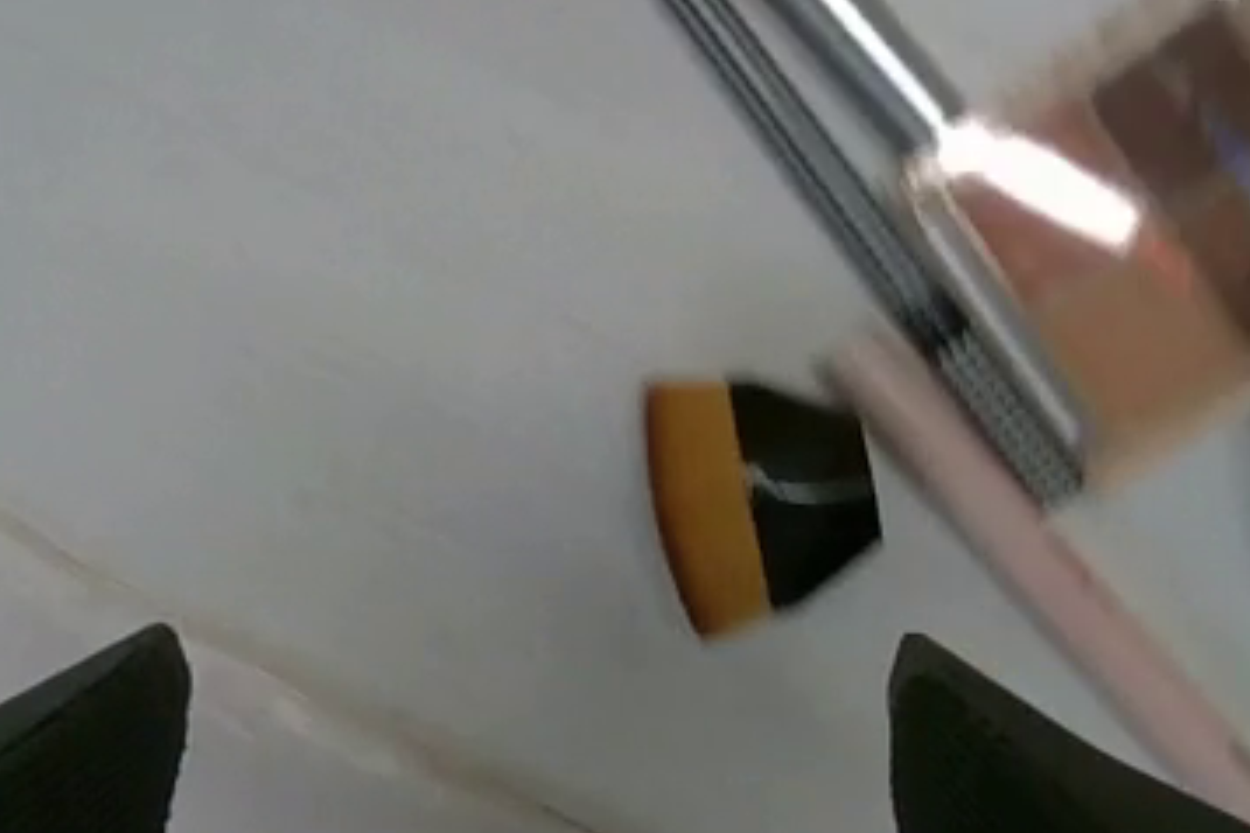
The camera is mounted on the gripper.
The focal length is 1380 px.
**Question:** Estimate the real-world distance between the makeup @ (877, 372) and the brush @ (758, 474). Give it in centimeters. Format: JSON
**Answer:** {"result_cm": 3.1}

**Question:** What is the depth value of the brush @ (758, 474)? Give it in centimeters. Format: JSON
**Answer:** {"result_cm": 23.7}

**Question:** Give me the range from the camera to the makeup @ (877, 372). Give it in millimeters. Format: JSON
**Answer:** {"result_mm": 248}

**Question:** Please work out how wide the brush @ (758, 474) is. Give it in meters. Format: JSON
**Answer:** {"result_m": 0.037}

